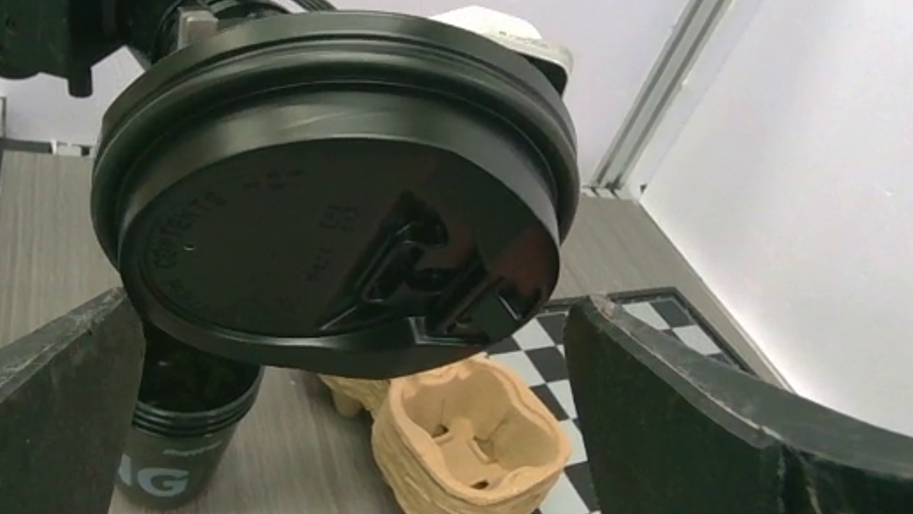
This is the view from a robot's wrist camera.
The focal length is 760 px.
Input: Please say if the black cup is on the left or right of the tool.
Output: left
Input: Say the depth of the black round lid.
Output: around 11.7 centimetres
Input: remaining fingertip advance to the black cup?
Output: around 12.9 centimetres
